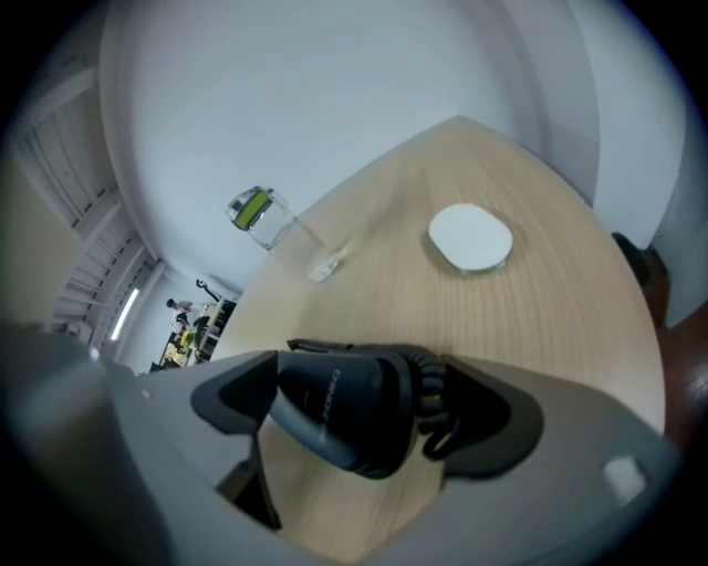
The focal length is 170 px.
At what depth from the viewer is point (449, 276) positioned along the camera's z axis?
0.401ft

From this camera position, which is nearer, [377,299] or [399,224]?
[377,299]

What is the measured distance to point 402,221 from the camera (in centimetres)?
20.6

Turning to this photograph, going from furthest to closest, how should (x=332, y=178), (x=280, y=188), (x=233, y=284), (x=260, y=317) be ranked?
(x=233, y=284), (x=280, y=188), (x=332, y=178), (x=260, y=317)

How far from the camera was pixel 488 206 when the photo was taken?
0.13 m

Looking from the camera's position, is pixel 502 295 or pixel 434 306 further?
pixel 434 306

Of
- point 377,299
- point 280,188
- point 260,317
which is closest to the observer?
point 377,299

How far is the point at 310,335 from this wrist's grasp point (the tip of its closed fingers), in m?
0.11

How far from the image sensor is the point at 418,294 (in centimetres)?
13.3

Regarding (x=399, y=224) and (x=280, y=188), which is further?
(x=280, y=188)

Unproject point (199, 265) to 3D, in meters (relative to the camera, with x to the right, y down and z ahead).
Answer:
(-2.250, -0.183, 1.898)

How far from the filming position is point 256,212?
0.17 meters

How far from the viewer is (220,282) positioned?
2.21 m

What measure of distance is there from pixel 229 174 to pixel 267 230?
88.0 centimetres

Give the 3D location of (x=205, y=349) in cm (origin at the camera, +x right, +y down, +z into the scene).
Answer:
(-130.7, 62.2, 109.9)

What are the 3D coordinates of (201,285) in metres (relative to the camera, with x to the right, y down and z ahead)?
(-2.429, 0.114, 2.097)

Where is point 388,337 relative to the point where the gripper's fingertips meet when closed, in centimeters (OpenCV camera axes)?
(3.4, -0.5, 2.3)

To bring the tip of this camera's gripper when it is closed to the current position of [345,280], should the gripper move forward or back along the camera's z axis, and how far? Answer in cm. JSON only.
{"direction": "forward", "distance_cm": 10.8}

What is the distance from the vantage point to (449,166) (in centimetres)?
20.8

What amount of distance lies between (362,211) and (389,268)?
182 millimetres

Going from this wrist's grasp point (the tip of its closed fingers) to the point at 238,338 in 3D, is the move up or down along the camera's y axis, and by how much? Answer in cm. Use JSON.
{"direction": "down", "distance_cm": 11.5}

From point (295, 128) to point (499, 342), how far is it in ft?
2.50

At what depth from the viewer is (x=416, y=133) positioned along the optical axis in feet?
1.36

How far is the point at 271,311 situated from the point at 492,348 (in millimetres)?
364

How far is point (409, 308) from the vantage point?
0.13 m

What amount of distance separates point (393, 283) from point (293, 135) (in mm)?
686

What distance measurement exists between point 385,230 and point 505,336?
180mm
